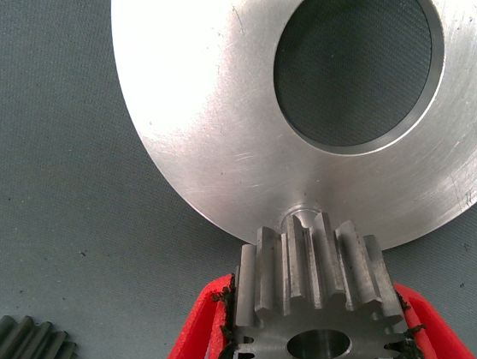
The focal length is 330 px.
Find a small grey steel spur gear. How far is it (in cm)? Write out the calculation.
Position in the image: (320, 313)
Endpoints: (235, 304), (396, 294)
Size in pixels = √((396 - 235)² + (304 - 294)²) = 161 px
Actual size ≈ 3.7 cm
Depth = focal length × actual size / size in pixels = 330 × 3.7 / 161 = 7.6 cm
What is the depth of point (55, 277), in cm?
13.3
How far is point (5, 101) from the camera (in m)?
0.098
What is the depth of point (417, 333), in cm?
7.6
